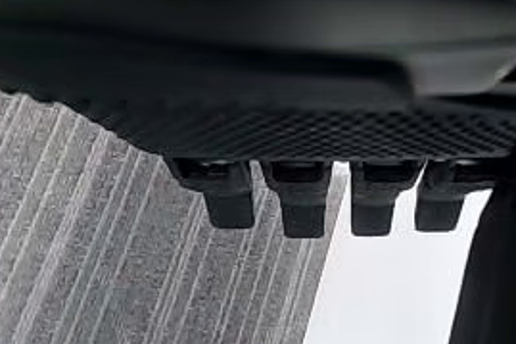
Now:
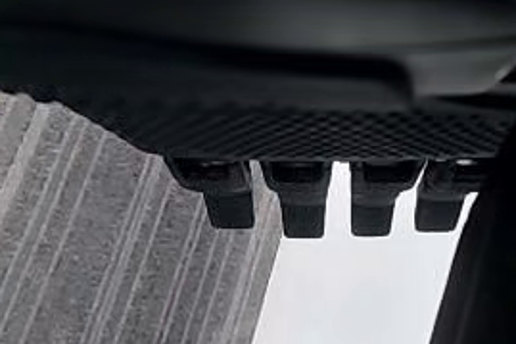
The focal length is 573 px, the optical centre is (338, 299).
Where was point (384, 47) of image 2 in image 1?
on the gripper
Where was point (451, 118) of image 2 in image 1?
on the gripper
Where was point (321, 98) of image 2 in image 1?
on the gripper
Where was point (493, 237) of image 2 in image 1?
on the gripper
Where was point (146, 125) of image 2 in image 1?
on the gripper
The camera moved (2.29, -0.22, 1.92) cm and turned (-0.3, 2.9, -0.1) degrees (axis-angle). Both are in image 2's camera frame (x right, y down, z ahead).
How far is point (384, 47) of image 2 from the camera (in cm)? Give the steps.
In image 1: it moves with the camera, so can't triangulate
Depth by eye ≈ 5.2 cm
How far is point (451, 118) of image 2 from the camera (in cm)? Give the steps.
In image 1: it moves with the camera, so can't triangulate
Depth by eye ≈ 6.2 cm
